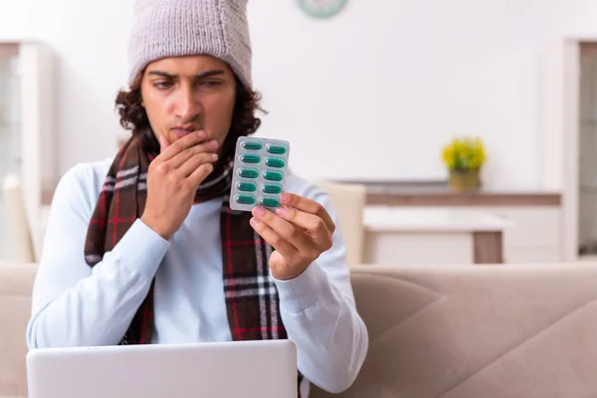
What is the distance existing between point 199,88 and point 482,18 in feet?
12.1

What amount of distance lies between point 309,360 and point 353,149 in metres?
3.55

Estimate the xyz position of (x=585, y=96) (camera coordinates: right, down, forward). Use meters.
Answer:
(1.57, -0.56, 4.41)

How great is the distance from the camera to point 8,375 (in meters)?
1.25

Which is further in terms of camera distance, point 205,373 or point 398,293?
point 398,293

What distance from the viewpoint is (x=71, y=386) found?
0.66m

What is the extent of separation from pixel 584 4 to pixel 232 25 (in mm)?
3925

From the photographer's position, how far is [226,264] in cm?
119

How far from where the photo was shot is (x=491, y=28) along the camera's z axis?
4.60m

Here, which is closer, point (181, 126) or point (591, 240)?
point (181, 126)

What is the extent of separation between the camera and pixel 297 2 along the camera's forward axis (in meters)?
4.58

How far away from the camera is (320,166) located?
4641 mm

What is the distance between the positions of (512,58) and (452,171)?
797 mm

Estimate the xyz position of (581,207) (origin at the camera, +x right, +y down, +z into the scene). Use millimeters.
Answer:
(1560, 47, 4453)

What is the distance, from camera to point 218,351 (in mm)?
682

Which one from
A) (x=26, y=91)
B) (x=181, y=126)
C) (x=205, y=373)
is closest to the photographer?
(x=205, y=373)

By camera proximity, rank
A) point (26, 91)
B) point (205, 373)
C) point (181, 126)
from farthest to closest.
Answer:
1. point (26, 91)
2. point (181, 126)
3. point (205, 373)

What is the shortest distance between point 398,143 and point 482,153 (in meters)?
0.50

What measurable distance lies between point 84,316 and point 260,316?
0.82 feet

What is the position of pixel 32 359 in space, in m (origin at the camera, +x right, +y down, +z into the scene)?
(-0.22, 0.13, 0.66)

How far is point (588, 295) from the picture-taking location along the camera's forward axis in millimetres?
1291

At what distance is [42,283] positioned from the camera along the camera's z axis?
1.16 metres

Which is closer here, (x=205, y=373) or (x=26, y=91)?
(x=205, y=373)
